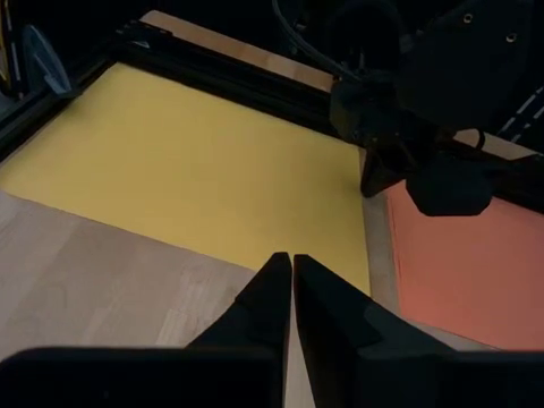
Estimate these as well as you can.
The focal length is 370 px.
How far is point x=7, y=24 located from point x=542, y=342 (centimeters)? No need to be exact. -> roughly 149cm
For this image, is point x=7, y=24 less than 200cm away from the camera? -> yes
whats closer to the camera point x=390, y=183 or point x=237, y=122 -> point x=390, y=183
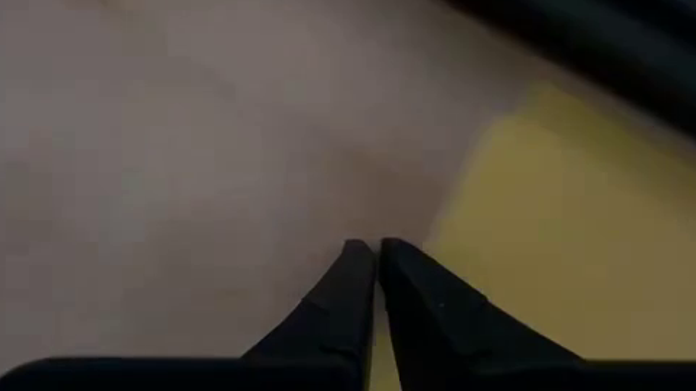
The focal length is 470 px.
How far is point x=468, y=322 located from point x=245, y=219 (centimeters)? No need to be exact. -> roughly 5cm
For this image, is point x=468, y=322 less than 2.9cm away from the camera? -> no
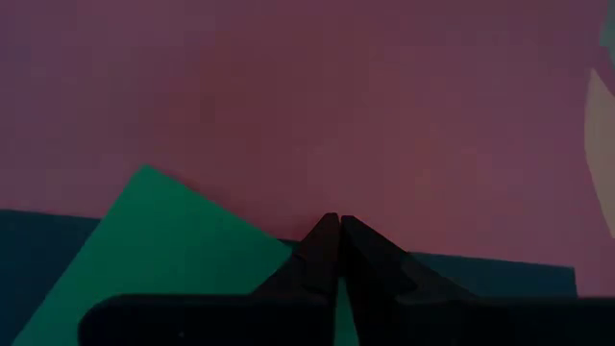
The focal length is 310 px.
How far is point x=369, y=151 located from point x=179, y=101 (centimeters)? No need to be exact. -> roughly 8cm
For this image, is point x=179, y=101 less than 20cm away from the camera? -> yes
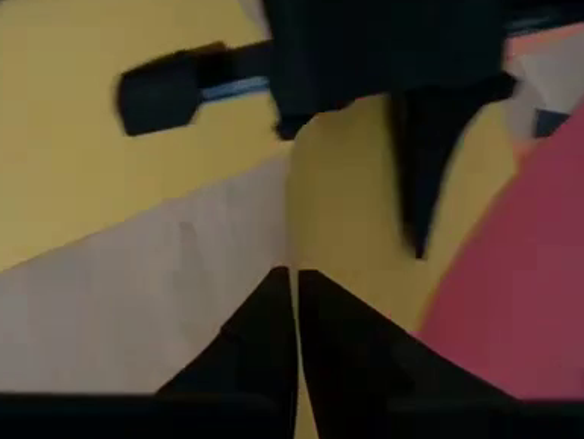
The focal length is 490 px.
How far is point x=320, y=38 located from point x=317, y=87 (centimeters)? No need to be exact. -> roughly 1cm
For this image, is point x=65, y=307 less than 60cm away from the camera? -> yes
